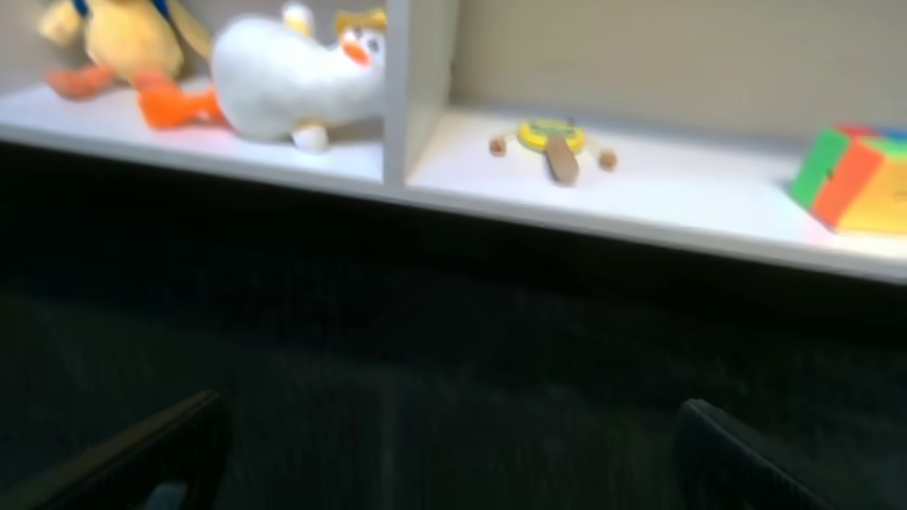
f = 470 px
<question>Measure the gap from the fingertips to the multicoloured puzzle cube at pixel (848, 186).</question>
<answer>Approximately 30.2 cm.</answer>
